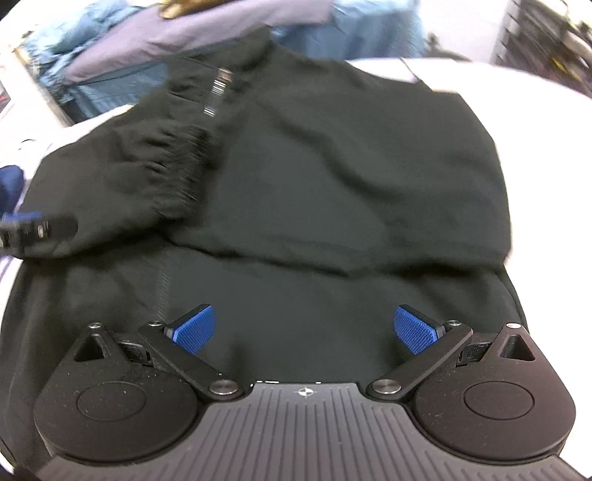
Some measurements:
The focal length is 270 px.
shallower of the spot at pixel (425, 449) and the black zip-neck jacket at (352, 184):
spot at pixel (425, 449)
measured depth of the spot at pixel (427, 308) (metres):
0.180
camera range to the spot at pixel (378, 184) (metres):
0.216
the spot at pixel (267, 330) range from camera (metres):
0.193
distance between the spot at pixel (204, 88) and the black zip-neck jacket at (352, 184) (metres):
0.255
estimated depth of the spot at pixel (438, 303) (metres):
0.179
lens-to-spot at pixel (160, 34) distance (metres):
0.630
